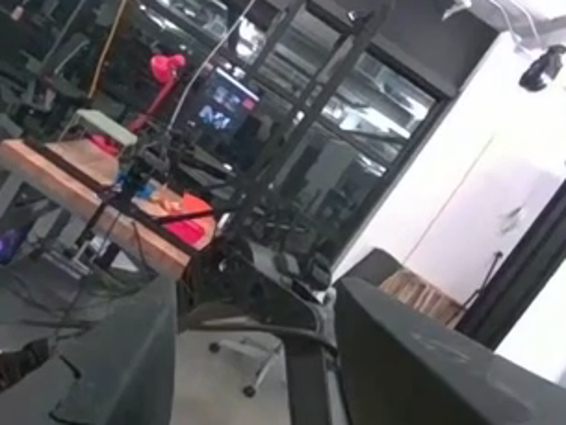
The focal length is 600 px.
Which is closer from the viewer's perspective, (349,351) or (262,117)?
(349,351)

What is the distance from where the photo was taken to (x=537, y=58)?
4.685 metres

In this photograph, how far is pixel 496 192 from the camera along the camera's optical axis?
15.920 ft

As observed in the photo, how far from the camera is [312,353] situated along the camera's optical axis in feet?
1.546

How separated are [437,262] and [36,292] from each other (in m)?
3.347

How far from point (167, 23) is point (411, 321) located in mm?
4723

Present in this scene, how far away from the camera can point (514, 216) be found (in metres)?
4.866

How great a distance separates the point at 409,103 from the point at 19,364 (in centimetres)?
463.5

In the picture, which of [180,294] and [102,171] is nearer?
[180,294]

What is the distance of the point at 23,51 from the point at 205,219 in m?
2.736

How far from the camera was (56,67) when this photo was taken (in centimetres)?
420.9

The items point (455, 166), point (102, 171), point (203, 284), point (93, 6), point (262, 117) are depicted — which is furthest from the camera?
point (455, 166)

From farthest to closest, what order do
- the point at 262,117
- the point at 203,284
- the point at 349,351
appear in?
the point at 262,117 > the point at 203,284 > the point at 349,351

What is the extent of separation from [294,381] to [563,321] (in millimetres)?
4079

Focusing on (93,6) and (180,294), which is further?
(93,6)

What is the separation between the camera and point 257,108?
3438 millimetres

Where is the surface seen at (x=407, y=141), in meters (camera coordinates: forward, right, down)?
(4.973, 0.976, -0.567)

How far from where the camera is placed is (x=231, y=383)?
3.412m

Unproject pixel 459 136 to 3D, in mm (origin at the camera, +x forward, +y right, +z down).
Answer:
(4840, 1342, -590)

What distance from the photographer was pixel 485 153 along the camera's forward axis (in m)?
4.839

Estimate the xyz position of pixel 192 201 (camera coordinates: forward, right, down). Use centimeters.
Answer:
(241.1, -37.2, -4.5)

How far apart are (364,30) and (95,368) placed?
2.101 meters

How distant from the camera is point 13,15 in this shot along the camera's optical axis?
4.136 meters
